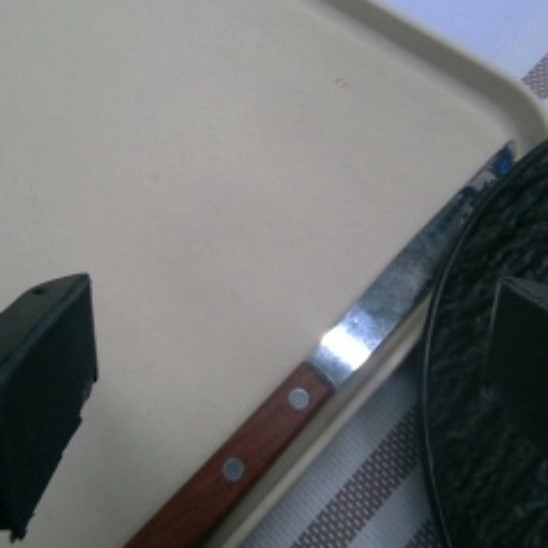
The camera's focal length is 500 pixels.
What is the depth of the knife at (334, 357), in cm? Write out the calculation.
True size ≈ 1.3 cm
Endpoints: (319, 344), (351, 373)
Apparent size = √((351 − 319)² + (373 − 344)²) = 43 px
Depth = focal length × true size ÷ apparent size = 500 × 1.3 ÷ 43 = 15.1 cm
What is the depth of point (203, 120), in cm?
19.4
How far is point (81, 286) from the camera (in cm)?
9.1
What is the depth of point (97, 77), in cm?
20.7
